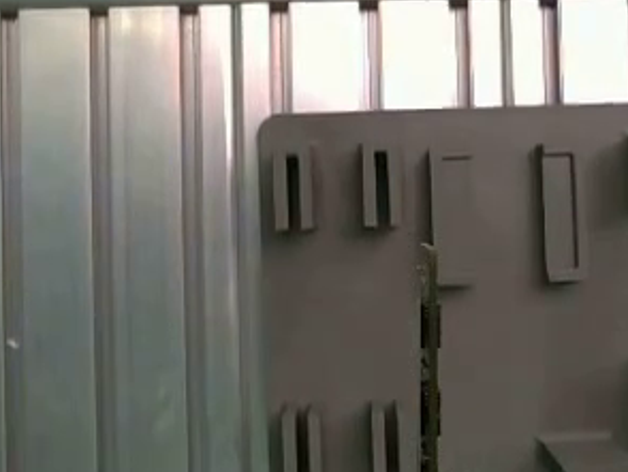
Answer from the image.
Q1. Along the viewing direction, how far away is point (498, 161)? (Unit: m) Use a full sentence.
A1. In this image, the depth of point (498, 161) is roughly 0.358 m.

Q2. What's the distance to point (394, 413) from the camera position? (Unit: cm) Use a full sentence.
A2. From where the picture was taken, point (394, 413) is about 35.7 cm away.

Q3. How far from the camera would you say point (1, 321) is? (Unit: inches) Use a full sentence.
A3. From where the picture was taken, point (1, 321) is about 14.9 in away.

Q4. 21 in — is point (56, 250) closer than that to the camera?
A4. yes

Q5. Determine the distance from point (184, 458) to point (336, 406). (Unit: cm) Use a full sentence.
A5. The segment joining point (184, 458) and point (336, 406) has a length of 7.0 cm.

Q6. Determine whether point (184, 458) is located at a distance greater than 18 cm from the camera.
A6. yes

